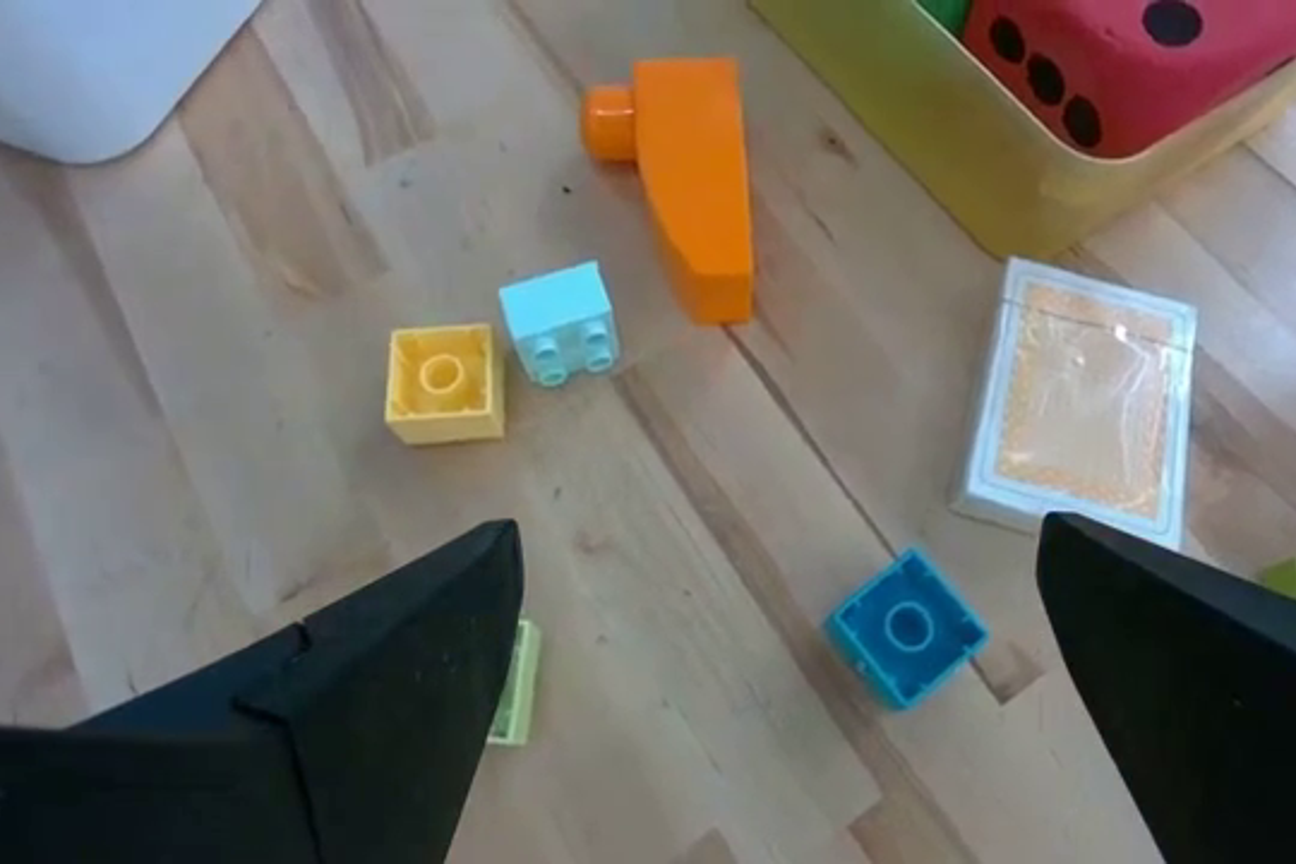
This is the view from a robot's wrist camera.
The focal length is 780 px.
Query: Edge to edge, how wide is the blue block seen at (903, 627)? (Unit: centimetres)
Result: 3 cm
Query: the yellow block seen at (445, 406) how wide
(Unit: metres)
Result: 0.03 m
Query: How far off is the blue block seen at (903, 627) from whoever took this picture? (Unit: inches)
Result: 9 in
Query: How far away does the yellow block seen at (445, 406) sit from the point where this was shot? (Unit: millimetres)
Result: 241 mm
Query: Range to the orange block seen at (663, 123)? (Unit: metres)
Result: 0.27 m
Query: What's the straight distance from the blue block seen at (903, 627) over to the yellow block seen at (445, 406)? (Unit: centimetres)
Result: 15 cm
